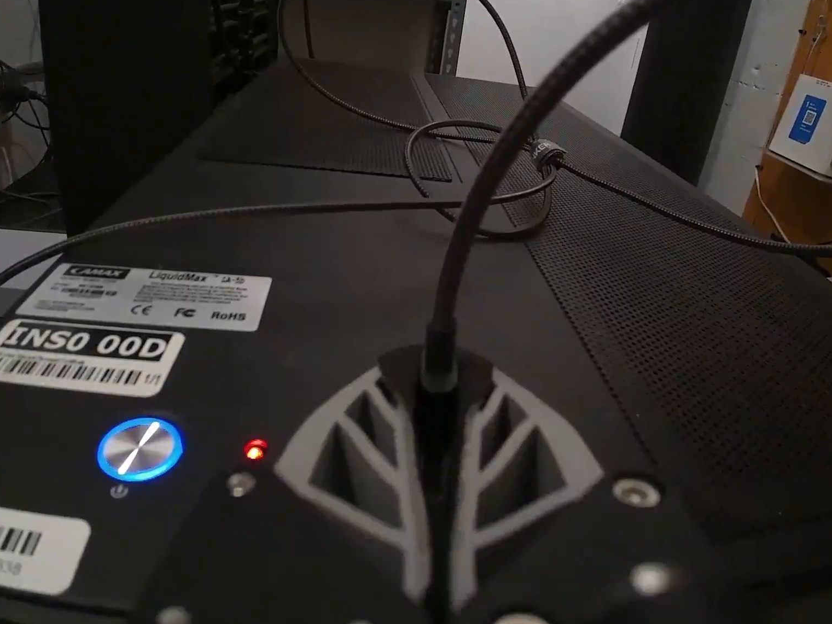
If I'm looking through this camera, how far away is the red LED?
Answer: 0.112 m
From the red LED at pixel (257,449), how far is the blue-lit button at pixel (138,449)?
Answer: 0.025 m
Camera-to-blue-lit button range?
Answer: 0.106 m
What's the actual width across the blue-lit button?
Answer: 0.018 m
